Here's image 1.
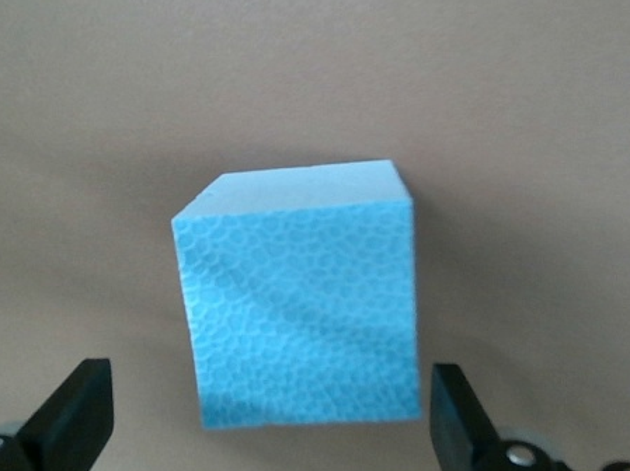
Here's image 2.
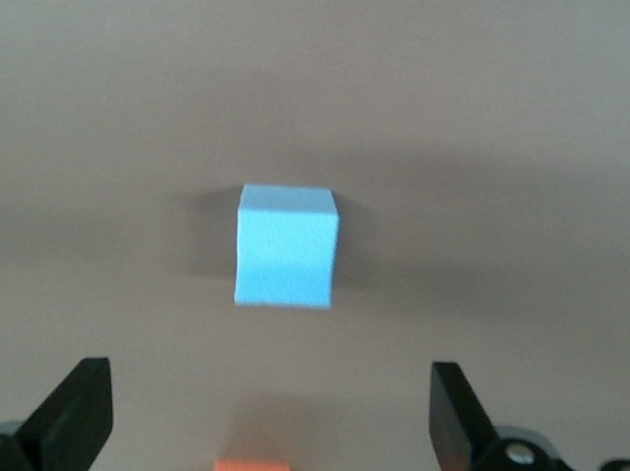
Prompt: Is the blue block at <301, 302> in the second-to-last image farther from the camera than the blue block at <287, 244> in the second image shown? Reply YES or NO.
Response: NO.

